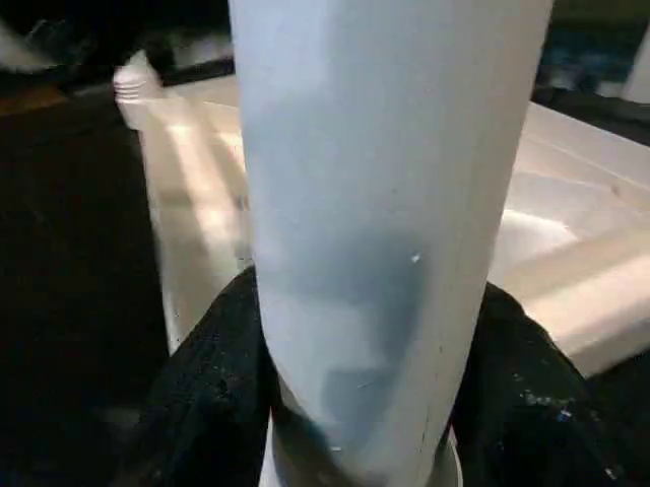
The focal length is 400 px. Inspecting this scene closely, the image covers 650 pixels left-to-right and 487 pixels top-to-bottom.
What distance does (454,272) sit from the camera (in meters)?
0.058

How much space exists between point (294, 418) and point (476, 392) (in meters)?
0.033

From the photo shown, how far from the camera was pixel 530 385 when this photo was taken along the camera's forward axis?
0.201 ft

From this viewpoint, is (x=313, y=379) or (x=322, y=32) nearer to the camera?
(x=322, y=32)

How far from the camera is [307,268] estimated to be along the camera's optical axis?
58 mm

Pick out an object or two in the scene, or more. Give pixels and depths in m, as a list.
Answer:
- gripped leg (387, 204): 0.052 m

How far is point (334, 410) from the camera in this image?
66 mm

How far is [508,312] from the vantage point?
0.244 ft

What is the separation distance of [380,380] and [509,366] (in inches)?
0.83

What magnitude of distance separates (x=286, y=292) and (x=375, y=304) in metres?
0.014

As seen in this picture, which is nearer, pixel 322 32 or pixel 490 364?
pixel 322 32

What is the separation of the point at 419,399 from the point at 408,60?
52 mm

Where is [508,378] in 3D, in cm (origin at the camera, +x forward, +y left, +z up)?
(6.4, -2.9, -2.1)

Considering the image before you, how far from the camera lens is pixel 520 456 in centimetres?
6.0

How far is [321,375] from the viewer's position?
2.55 inches

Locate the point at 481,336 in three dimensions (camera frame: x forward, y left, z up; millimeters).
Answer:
(72, -28, -16)

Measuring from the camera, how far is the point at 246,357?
67 millimetres
